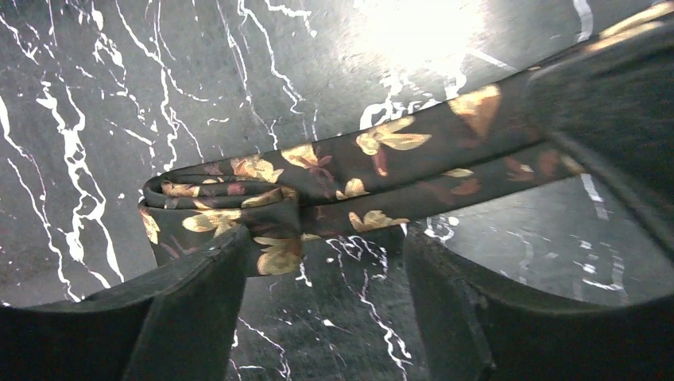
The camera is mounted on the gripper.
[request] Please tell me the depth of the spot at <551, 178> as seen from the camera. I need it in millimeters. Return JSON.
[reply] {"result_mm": 163}
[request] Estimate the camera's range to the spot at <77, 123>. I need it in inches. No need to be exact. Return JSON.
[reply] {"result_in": 8}
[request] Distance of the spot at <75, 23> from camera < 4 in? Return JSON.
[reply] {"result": false}
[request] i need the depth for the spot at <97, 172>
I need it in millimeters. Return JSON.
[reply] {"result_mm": 213}
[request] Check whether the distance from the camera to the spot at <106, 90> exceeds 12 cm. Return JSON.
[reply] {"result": true}
